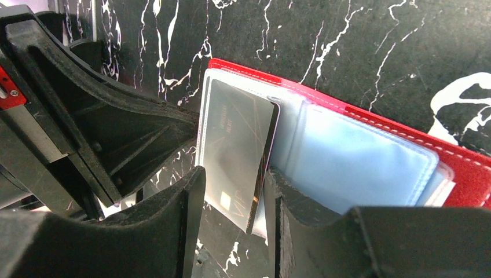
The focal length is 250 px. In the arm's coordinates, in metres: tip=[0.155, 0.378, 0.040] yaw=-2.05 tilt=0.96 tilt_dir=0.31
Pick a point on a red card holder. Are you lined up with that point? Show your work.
Red card holder: at (469, 163)
Where the gripper would land, going straight down: (239, 168)
Error right in the image ≈ 0.102 m
Error up in the image ≈ 0.025 m
Image right, in the arm's axes = (cos(yaw), sin(yaw)) = (cos(-2.05), sin(-2.05)) = (-0.461, -0.887)
Image up, in the arm's axes = (-sin(yaw), cos(yaw)) = (0.887, -0.461)
Move = error right × image right + error up × image up = 0.102 × (-0.461, -0.887) + 0.025 × (0.887, -0.461) = (-0.025, -0.102) m
New position = tip + move = (0.155, 0.378) + (-0.025, -0.102) = (0.130, 0.276) m
Length of the move = √((-0.025)² + (-0.102)²) = 0.105 m
Lined up (within 0.02 m)? 0.105 ≥ 0.02, so no
